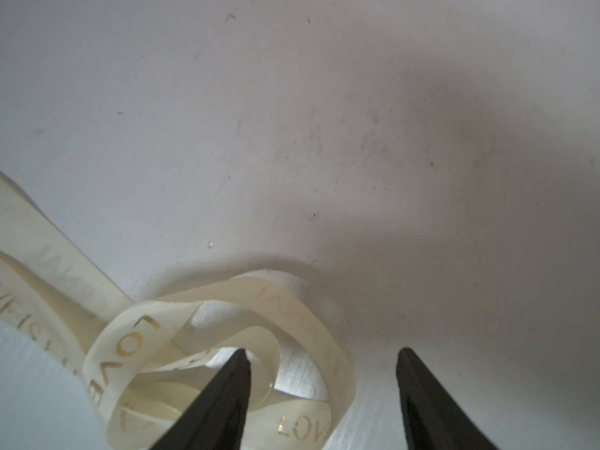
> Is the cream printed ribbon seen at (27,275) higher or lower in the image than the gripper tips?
higher
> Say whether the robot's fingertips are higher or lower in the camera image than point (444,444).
higher
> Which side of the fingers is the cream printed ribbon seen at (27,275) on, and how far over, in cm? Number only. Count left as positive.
+13.5
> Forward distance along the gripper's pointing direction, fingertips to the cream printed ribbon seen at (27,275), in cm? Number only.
3.2
